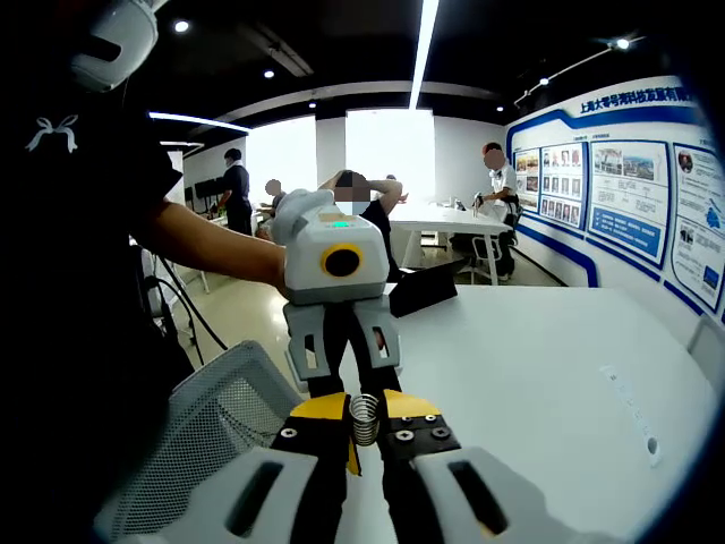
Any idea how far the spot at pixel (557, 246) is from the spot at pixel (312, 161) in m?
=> 4.51 meters
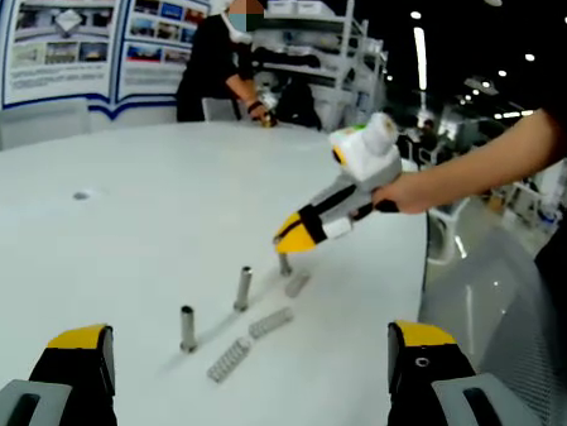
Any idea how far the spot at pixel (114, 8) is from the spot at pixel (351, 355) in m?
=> 2.51 meters
